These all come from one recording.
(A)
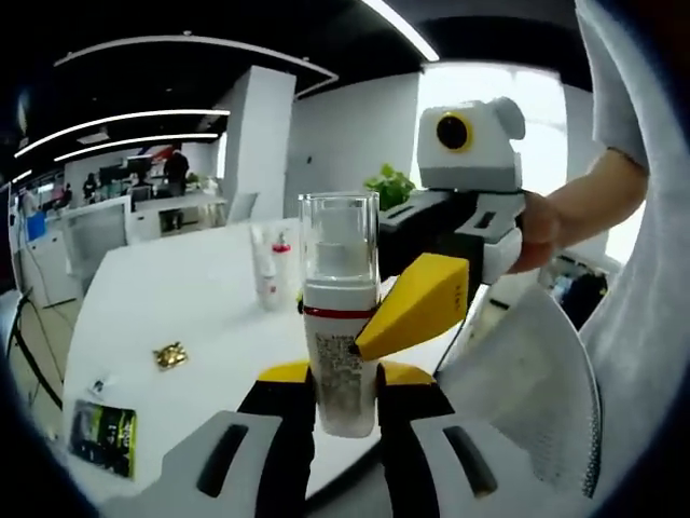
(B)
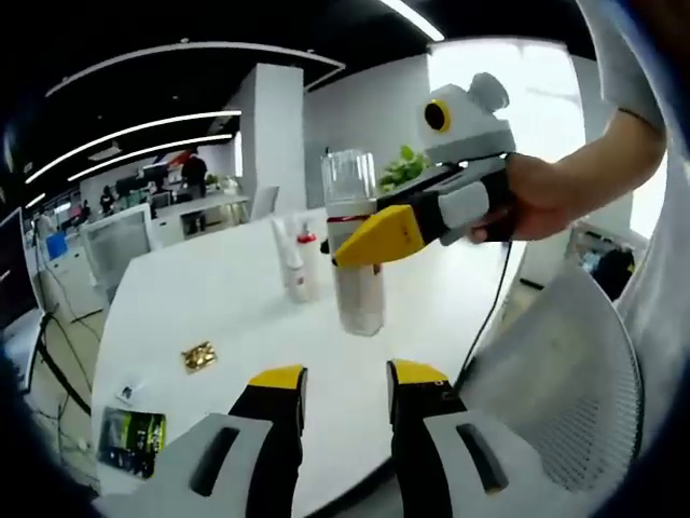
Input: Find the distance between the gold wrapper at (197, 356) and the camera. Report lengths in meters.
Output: roughly 0.308 metres
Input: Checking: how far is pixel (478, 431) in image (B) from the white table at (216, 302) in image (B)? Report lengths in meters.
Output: roughly 0.553 metres
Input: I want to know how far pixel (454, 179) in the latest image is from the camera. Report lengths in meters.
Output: roughly 0.129 metres
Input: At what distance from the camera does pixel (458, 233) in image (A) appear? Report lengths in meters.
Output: roughly 0.097 metres
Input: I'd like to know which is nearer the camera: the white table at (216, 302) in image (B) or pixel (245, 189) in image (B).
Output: the white table at (216, 302) in image (B)
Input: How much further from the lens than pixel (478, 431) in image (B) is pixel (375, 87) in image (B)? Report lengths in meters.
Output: roughly 2.424 metres
